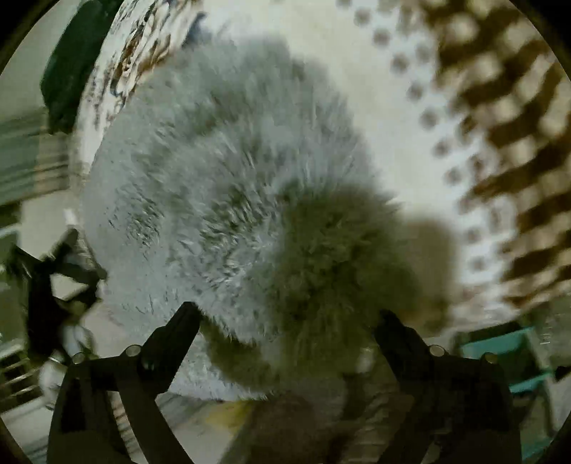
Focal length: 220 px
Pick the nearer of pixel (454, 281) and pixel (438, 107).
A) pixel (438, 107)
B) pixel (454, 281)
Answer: A) pixel (438, 107)
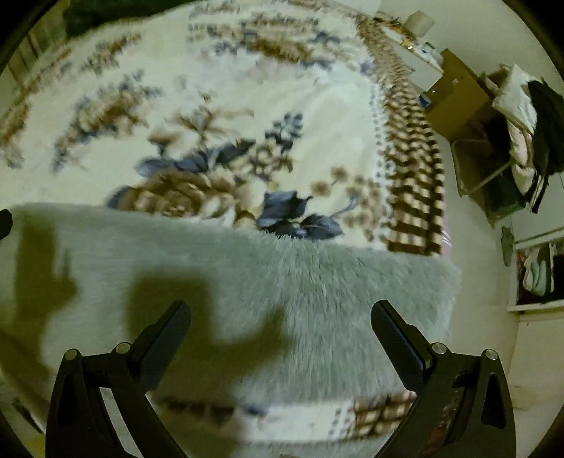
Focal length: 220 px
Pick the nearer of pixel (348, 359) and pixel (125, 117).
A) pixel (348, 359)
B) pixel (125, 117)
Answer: A) pixel (348, 359)
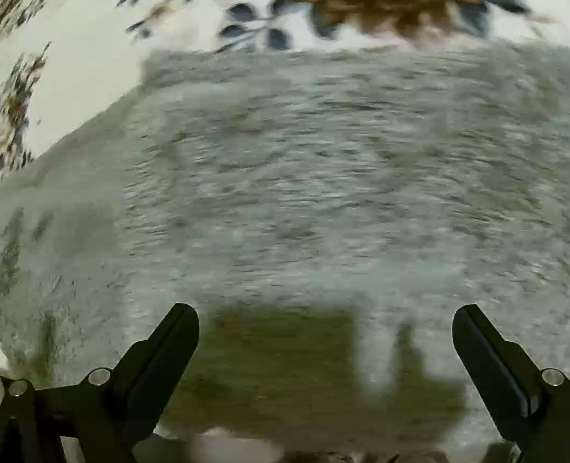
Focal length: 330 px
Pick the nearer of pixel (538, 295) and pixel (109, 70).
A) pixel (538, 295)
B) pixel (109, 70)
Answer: A) pixel (538, 295)
